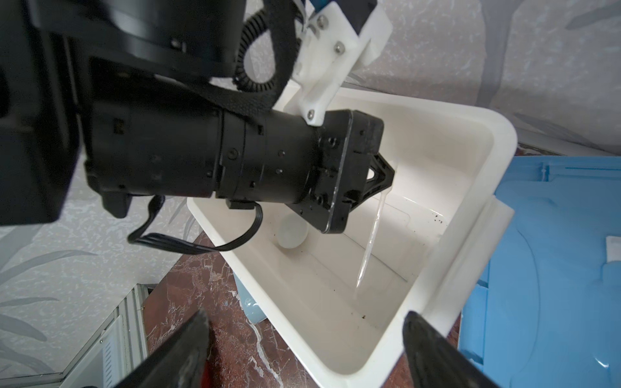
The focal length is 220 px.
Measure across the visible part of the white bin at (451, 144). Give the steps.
Actual size ~ 23.6 cm
Opposite edges: (293, 352), (469, 106)
Size in pixels = sqrt((469 - 293)**2 + (352 - 106)**2) = 302 px
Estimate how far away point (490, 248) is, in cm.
13.9
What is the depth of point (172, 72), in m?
0.08
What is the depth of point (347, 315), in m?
0.32
